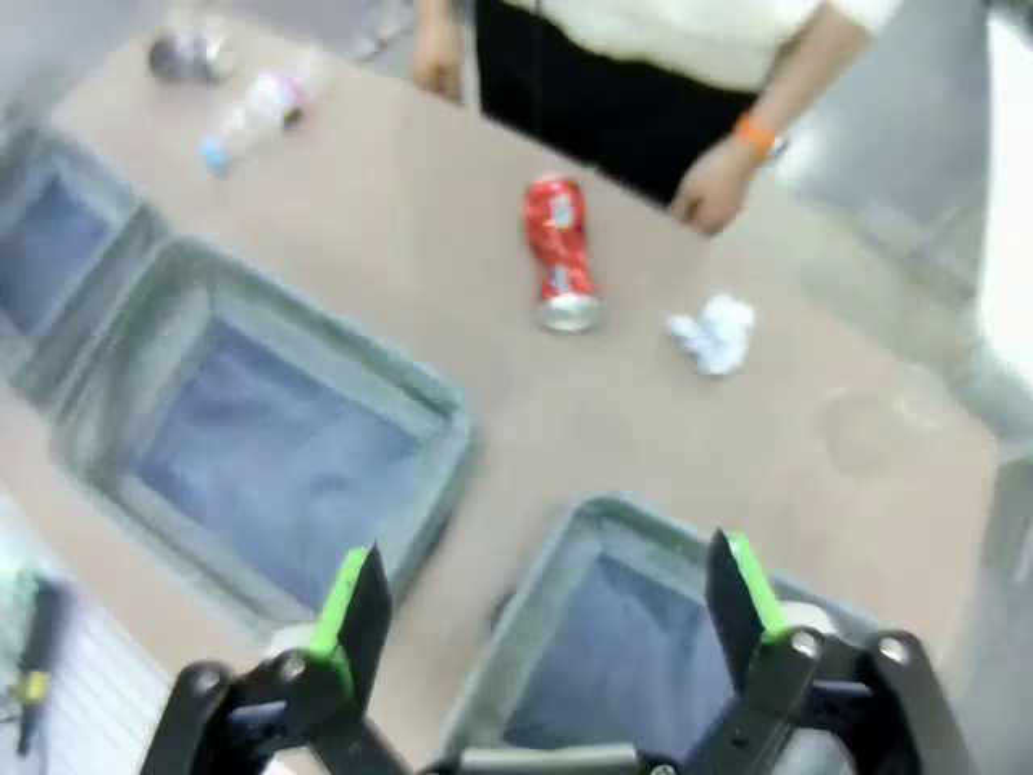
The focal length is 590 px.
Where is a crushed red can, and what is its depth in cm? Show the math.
Location: (554, 205)
Endpoints: (551, 175), (572, 331)
Span in pixels = sqrt((572 - 551)^2 + (331 - 175)^2) = 157 px
True span: about 13.6 cm
Distance = focal length * true span / span in pixels = 590 * 13.6 / 157 = 51.1 cm
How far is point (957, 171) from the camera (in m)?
1.29
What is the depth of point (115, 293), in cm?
44.6
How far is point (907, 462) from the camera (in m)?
0.47
